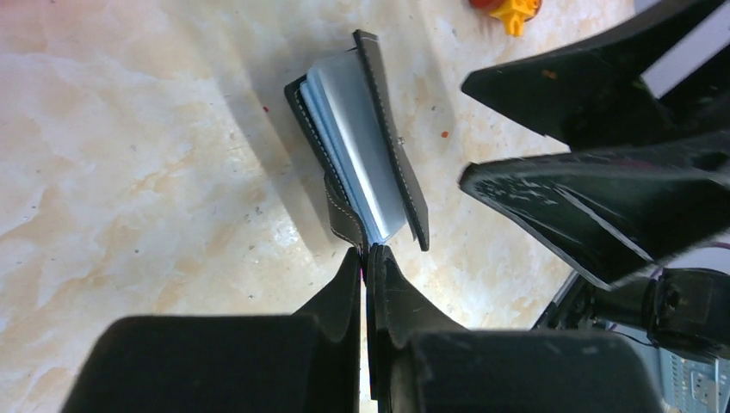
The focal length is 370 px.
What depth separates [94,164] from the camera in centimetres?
14.7

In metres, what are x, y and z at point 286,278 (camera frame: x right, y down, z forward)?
(-0.047, 0.040, 0.205)

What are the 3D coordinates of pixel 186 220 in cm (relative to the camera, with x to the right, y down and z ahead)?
(-8.5, 0.7, 17.0)

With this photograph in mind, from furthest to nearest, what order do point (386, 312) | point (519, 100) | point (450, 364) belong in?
point (519, 100) > point (386, 312) > point (450, 364)

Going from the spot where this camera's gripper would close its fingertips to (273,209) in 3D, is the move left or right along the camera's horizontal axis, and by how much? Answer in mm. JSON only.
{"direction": "left", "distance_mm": 52}

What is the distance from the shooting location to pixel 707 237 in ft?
0.420

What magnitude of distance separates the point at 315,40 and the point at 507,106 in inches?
4.47

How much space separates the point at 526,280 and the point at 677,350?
0.166 meters

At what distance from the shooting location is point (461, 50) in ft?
0.912

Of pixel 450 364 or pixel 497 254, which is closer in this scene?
pixel 450 364

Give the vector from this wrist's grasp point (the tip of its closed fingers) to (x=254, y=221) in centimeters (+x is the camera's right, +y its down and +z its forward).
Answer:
(-6.0, -1.2, 4.1)

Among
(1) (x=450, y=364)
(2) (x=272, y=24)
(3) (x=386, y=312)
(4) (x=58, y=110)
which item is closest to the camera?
(1) (x=450, y=364)

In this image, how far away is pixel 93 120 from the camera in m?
0.145

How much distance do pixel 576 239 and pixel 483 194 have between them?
47mm

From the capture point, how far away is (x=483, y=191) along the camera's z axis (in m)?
0.156

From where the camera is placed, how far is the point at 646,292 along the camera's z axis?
405 mm

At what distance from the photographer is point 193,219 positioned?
172mm

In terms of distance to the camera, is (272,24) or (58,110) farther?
(272,24)

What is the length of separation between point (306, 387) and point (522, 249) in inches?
14.45

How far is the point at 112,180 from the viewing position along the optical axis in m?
0.151

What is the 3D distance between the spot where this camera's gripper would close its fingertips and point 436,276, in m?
0.149

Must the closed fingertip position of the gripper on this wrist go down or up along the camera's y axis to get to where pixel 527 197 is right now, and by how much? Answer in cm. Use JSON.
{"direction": "up", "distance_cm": 2.3}

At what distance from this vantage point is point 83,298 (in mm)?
149

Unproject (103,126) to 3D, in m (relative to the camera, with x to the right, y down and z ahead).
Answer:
(-0.107, -0.032, 0.147)

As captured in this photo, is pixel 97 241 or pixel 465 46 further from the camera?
pixel 465 46

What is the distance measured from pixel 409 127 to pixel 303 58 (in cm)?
8.6

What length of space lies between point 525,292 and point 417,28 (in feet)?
0.893
